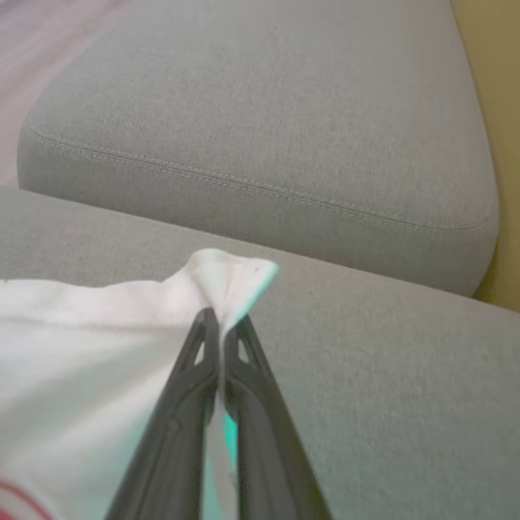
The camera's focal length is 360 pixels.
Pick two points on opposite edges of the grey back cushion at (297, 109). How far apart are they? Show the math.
True size: about 50.8 cm
Endpoints: (80, 57), (489, 156)
Size in pixels = sqrt((489 - 80)^2 + (156 - 57)^2) = 421 px
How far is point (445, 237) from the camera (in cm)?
33.6
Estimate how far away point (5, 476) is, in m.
0.161
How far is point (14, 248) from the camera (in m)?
0.255
